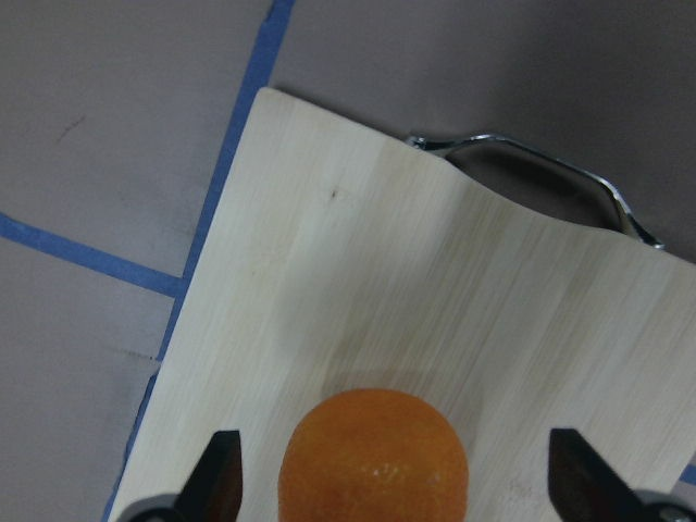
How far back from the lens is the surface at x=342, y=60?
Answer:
About 0.186 m from the camera.
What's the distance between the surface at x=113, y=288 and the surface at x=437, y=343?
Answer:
Straight line: 0.136 m.
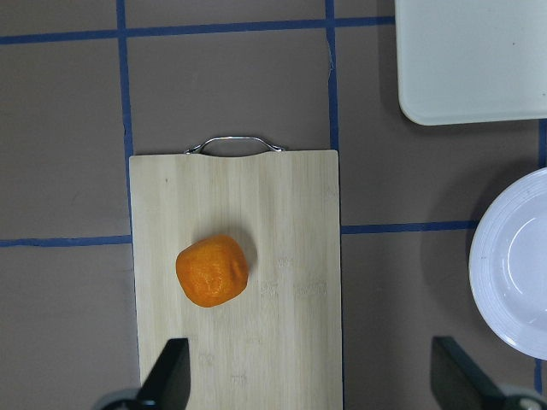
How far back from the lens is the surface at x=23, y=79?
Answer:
About 0.456 m from the camera.
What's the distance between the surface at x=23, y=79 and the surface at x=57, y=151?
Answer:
Straight line: 0.091 m.
